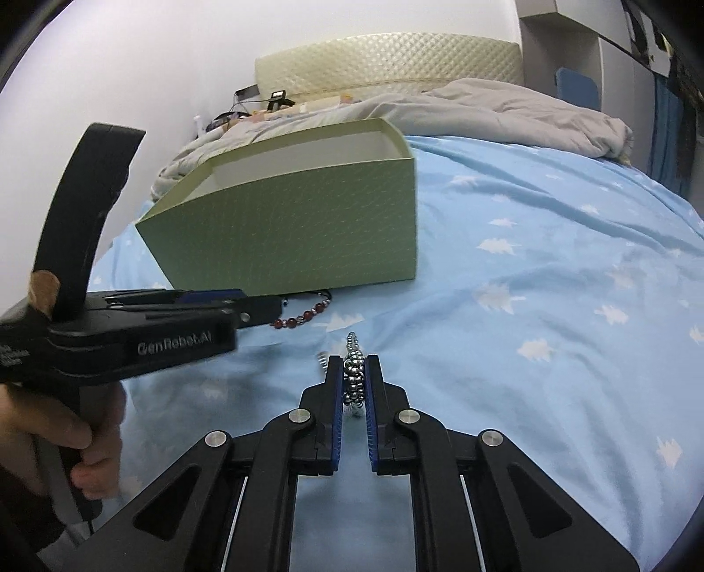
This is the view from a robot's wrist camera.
Input: Depth reading at the blue bedsheet at (550,286) in inches?
Output: 7.4 inches.
Input: Estimate the real-world distance between the surface at (414,99) and the surface at (266,172). I need it in inches.
Output: 21.9 inches.
Input: What's the range from the camera to the surface at (295,335) in inches?
Output: 8.2 inches.
